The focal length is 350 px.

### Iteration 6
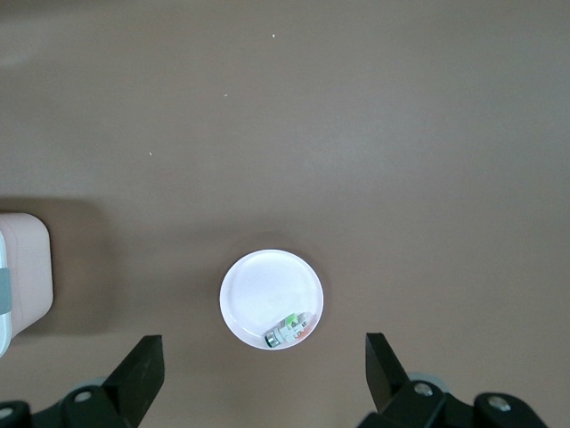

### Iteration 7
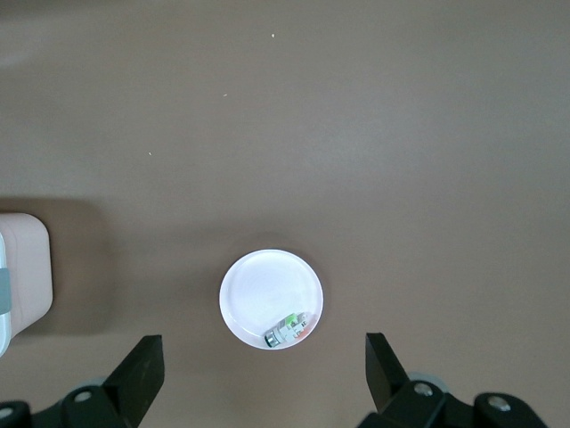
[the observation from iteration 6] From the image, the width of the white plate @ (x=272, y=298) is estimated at 18.7 cm.
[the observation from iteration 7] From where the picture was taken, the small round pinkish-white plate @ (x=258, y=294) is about 62.7 cm away.
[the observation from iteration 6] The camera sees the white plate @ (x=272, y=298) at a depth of 62.7 cm.
